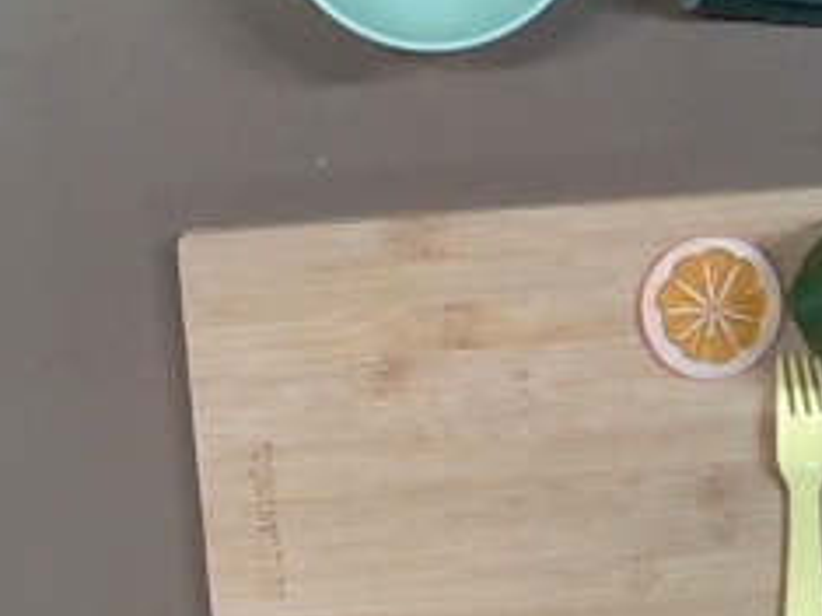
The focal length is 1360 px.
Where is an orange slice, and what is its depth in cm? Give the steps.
Location: (708, 309)
Opposite edges: (711, 239), (711, 376)
Span in pixels = 376 - 239 = 137 px
True span ≈ 5.5 cm
Distance from the camera = focal length × true span / span in pixels = 1360 × 5.5 / 137 = 54.6 cm
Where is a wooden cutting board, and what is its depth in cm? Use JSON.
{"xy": [498, 537], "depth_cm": 55.8}
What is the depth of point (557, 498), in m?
0.56
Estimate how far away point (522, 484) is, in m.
0.55
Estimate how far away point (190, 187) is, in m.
0.55
